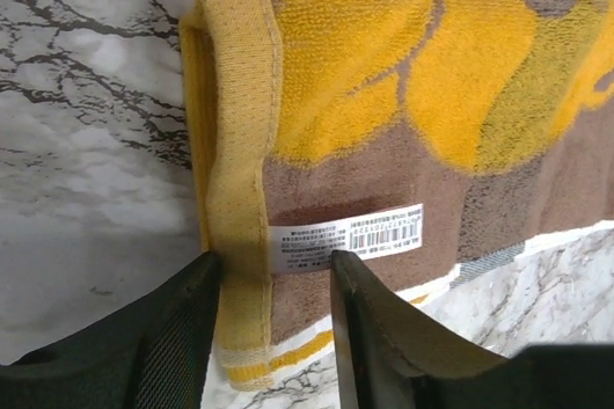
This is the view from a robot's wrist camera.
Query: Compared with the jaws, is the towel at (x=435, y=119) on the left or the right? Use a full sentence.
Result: Relative to the end effector, the towel at (x=435, y=119) falls on the right.
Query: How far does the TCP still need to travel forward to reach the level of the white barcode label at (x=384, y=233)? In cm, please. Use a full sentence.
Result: Moving straight along its axis, the tool tip reaches the level of the white barcode label at (x=384, y=233) after 2.1 cm.
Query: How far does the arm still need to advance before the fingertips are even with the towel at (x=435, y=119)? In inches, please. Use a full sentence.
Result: The approach-axis offset between the TCP and the towel at (x=435, y=119) is 1.9 in.
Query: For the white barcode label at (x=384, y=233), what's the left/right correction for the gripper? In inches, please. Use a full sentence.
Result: The left/right gap between the gripper fingers and the white barcode label at (x=384, y=233) measures 1.5 in right.
